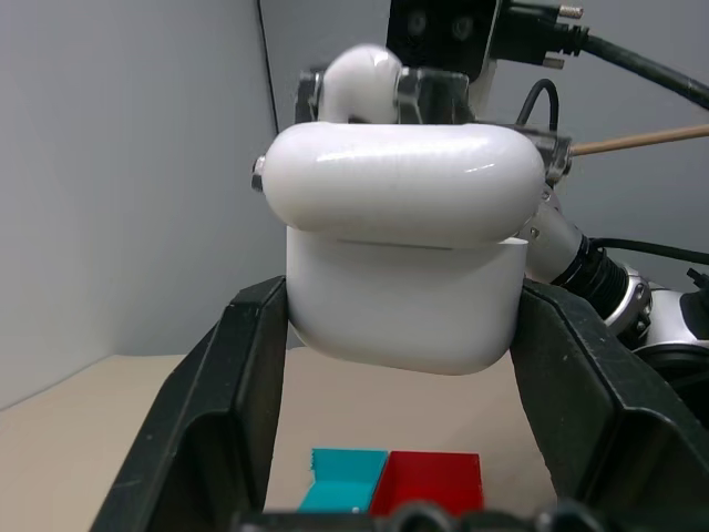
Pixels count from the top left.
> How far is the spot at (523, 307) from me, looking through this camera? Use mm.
89
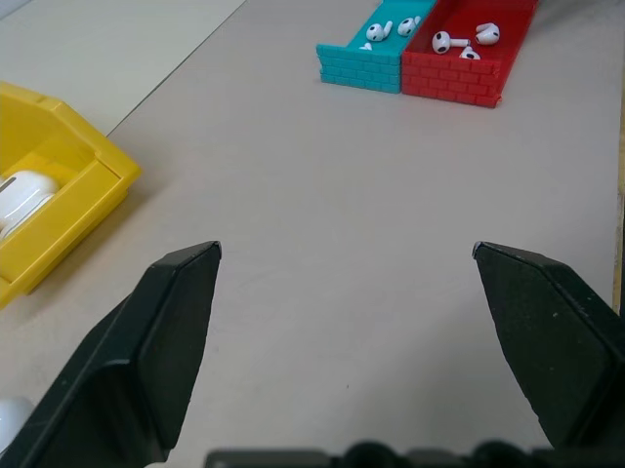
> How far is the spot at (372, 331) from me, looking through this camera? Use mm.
190
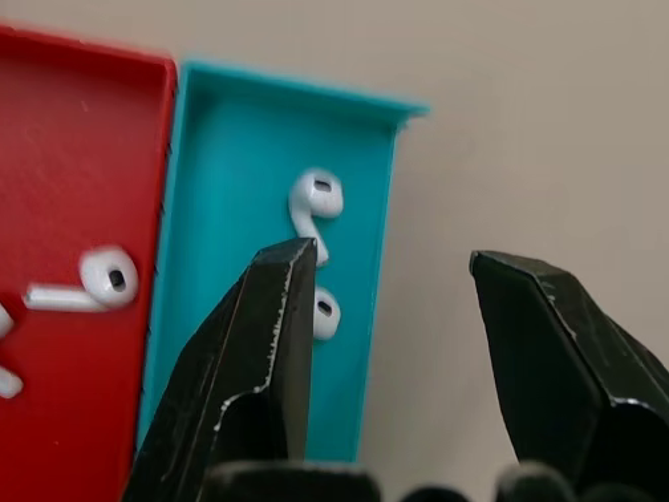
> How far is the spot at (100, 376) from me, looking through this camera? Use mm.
168
